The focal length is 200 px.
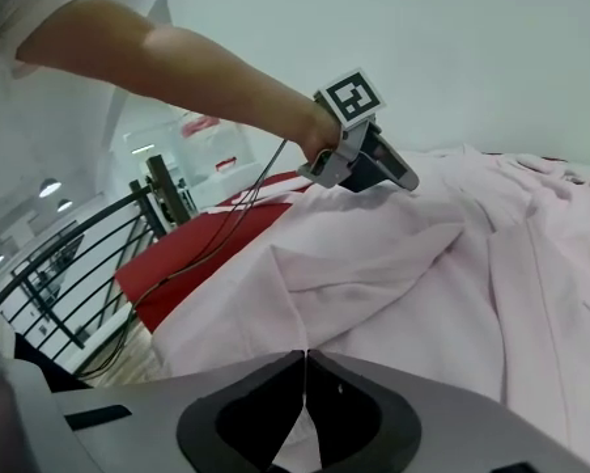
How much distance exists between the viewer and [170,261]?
0.375 meters

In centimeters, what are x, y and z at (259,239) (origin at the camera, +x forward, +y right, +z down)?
(30.2, -5.4, 0.4)

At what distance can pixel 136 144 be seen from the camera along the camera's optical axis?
10.531ft

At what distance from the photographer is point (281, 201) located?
47.4cm

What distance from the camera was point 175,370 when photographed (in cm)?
13.4

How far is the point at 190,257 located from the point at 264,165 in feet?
2.424

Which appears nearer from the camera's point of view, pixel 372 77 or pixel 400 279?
pixel 400 279

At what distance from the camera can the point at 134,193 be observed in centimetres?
167.0

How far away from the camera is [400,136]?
0.602 metres

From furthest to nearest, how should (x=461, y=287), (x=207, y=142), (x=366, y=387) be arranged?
1. (x=207, y=142)
2. (x=461, y=287)
3. (x=366, y=387)

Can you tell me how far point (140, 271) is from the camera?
0.382 m

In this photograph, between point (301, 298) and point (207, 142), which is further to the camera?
point (207, 142)

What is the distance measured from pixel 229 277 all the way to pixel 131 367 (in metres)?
1.597

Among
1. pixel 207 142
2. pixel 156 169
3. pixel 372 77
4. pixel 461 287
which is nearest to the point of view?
pixel 461 287

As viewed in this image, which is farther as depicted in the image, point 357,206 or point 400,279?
point 357,206

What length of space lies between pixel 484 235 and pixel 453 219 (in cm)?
4.5

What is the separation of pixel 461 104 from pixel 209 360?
0.829 meters

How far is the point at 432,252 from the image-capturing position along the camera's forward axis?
160 mm

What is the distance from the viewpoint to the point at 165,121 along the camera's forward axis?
3.568 m

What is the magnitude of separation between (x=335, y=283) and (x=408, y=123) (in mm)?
674

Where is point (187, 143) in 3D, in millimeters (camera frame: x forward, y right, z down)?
(791, -473, -417)

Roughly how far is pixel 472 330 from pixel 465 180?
0.315 metres

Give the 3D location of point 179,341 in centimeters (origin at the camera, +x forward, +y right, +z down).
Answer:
(15.6, -10.9, 9.5)
